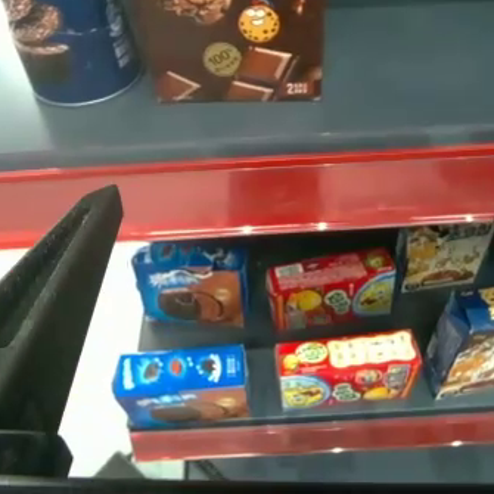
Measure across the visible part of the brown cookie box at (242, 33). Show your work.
Real size ≈ 9.1 cm
Edge pixels: (134, 33), (323, 33)
Apparent size = 323 - 134 = 189 px
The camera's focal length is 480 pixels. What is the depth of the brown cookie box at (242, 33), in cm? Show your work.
Depth = focal length * real size / apparent size = 480 * 9.1 / 189 = 23.1 cm
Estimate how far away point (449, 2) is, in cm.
32.2
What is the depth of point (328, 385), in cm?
49.5
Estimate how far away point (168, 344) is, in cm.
58.3
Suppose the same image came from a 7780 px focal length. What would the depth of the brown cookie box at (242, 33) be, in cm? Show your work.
Depth = focal length * real size / apparent size = 7780 * 9.1 / 189 = 374.6 cm
